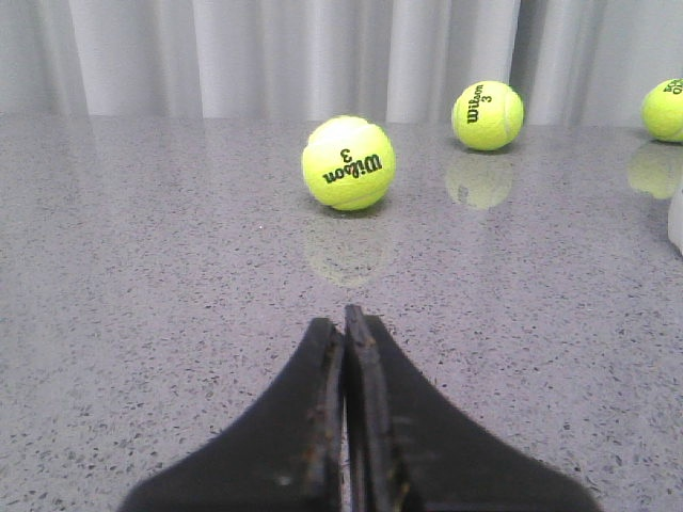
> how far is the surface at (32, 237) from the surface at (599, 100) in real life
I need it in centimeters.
62.9cm
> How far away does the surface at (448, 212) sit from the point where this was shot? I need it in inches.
15.4in
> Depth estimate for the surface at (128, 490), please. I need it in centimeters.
17.4cm
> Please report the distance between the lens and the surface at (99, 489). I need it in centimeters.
17.6cm
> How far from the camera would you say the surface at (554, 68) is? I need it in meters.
0.623m
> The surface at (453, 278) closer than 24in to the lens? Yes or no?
yes
